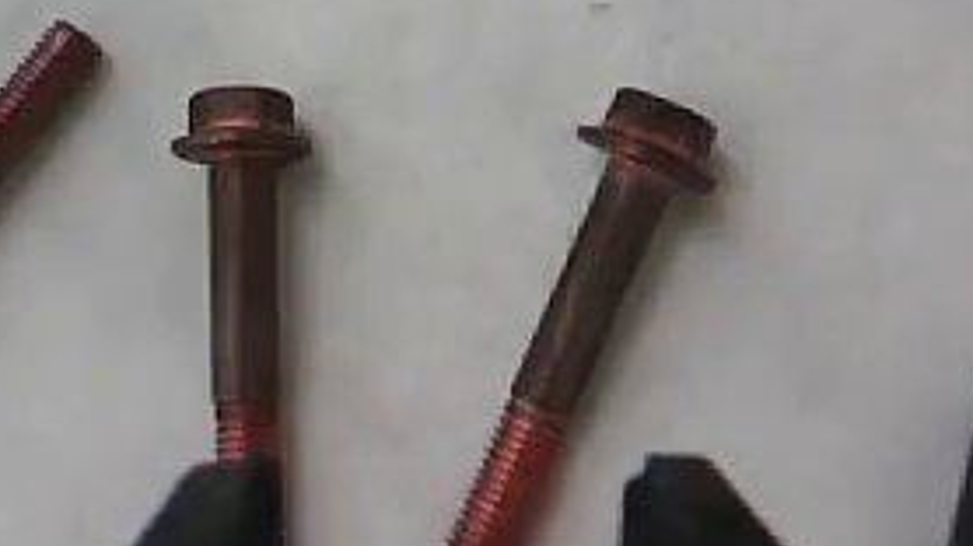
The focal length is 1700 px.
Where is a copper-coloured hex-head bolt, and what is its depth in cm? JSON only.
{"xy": [243, 131], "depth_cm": 24.0}
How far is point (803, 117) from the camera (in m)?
0.237
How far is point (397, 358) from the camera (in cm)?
24.1
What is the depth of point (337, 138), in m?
0.252
